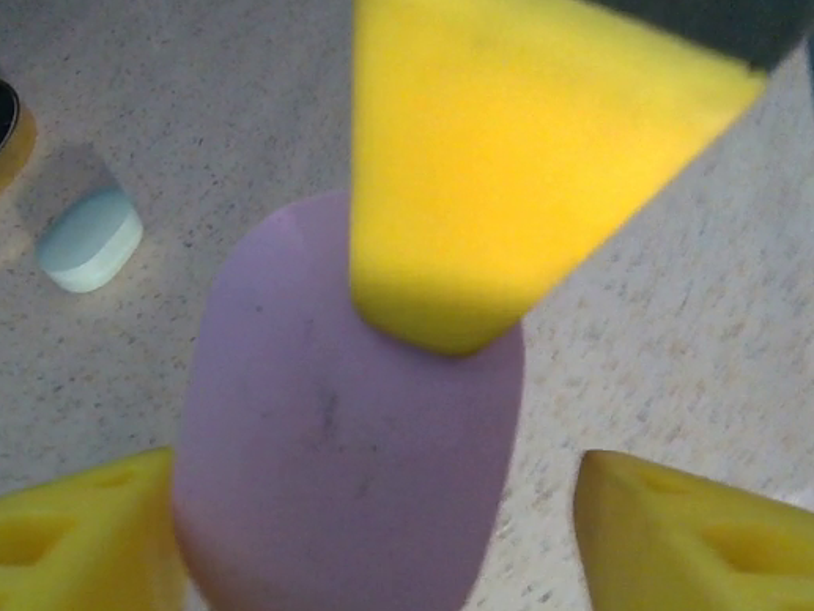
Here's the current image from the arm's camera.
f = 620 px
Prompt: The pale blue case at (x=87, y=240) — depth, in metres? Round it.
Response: 0.32

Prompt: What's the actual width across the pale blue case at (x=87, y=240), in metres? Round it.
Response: 0.06

